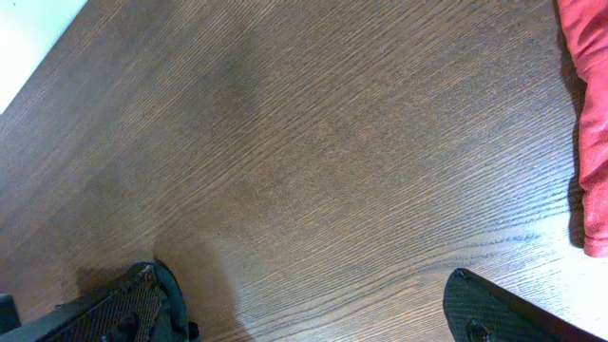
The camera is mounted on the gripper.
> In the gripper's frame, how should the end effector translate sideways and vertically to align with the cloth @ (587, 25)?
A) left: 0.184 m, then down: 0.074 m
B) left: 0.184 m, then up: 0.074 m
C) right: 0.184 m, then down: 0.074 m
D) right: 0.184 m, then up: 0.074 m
D) right: 0.184 m, then up: 0.074 m
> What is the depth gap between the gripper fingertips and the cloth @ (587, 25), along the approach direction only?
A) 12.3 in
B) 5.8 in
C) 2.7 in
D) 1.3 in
B) 5.8 in
